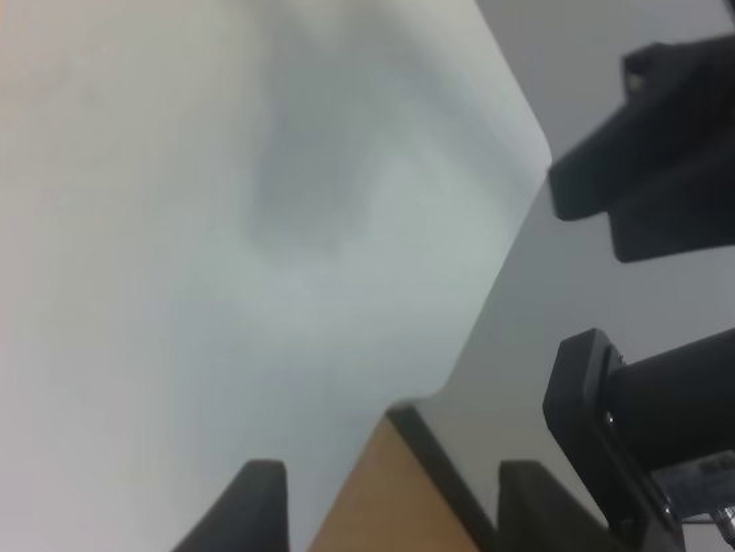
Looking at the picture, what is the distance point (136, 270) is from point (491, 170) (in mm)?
361

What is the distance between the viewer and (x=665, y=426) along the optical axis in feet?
1.38

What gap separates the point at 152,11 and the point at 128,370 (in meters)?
0.15

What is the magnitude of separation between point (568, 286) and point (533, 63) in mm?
208

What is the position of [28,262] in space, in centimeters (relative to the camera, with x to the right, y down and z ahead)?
(-10.1, -0.4, 24.4)

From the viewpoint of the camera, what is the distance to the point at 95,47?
0.29 metres

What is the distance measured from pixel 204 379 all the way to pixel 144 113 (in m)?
0.10

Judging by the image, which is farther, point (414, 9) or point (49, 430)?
point (414, 9)

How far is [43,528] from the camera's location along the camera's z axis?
0.727 feet

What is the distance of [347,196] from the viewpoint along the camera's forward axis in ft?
1.34

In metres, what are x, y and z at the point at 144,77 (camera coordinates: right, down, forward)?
(-0.085, -0.076, 0.312)

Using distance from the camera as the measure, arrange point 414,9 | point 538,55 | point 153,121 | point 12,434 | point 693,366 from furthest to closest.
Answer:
point 538,55 → point 414,9 → point 693,366 → point 153,121 → point 12,434

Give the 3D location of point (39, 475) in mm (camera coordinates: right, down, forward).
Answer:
(-90, 55, 225)

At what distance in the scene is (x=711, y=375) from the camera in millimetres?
410

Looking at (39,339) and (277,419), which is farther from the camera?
(277,419)

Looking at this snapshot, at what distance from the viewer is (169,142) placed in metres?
0.31

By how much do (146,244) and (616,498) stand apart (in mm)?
287

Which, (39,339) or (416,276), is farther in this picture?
(416,276)

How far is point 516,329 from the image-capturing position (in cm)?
78.5

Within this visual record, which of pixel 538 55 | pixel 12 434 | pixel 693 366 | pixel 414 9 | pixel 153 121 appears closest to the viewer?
pixel 12 434

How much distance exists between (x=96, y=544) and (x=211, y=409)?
0.07 m

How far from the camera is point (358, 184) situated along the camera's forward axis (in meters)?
0.42

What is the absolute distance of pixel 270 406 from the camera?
1.019 feet
